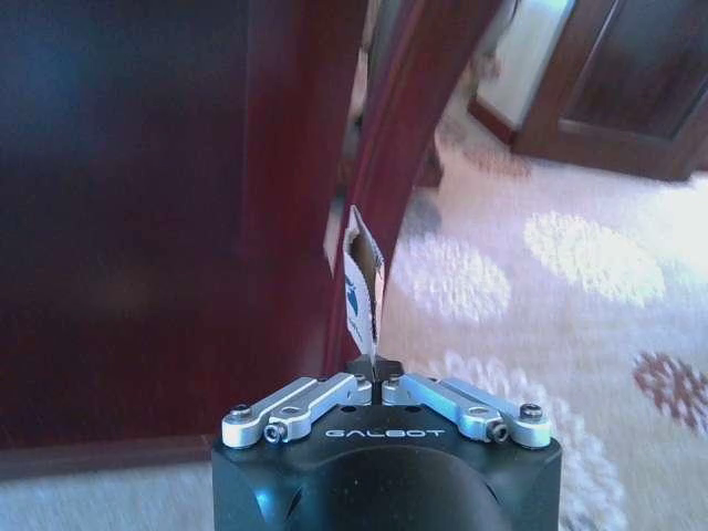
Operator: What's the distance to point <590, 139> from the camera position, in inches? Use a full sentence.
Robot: Point <590, 139> sits 70.6 in from the camera.
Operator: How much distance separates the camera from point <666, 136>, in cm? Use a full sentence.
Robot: From the viewpoint of this photo, point <666, 136> is 178.5 cm away.
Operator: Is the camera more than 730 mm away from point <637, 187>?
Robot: Yes.
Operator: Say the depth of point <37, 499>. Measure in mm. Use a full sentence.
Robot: The distance from the camera to point <37, 499> is 591 mm.
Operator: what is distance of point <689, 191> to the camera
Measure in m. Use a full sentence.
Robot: Along the camera's viewing axis, point <689, 191> is 1.857 m out.
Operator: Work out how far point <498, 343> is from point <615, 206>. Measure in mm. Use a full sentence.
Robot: distance from point <498, 343> to point <615, 206> is roughly 1022 mm
